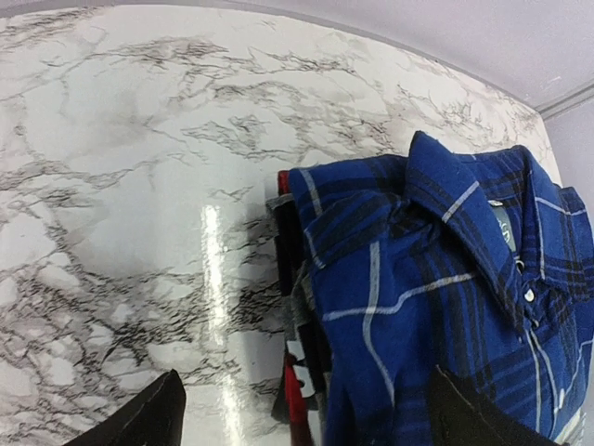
Input: Say whether the blue shirt at (421, 285) is left of the gripper.
Output: No
Input: How far does the TCP still need to travel forward to reach the level of the blue shirt at (421, 285), in cm? Reply in plain English.
Output: That'd be 4.7 cm.
Input: vertical offset of the blue shirt at (421, 285) from the tool axis in the gripper's own frame, in cm? Reply in plain English.
Output: It's 0.9 cm up.
